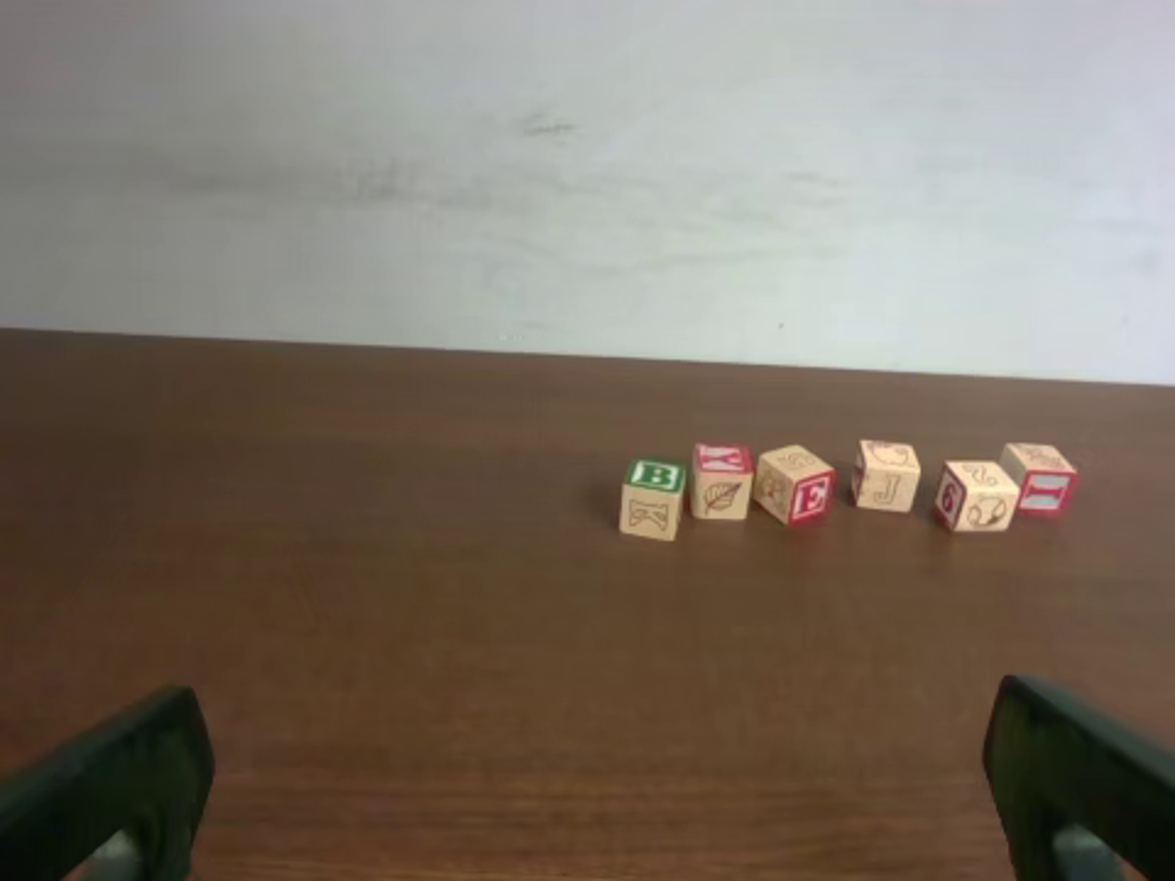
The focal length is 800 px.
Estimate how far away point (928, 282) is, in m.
0.60
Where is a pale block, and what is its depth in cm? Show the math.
Location: (884, 475)
Endpoints: (882, 511), (889, 442)
Size in pixels = sqrt((889 - 882)**2 + (511 - 442)**2) = 69 px
Real size ~ 4.0 cm
Depth = focal length * real size / size in pixels = 800 * 4.0 / 69 = 46.4 cm
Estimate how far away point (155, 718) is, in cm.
8.3
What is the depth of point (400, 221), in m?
0.59
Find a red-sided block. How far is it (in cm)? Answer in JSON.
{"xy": [1041, 480], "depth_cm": 44.9}
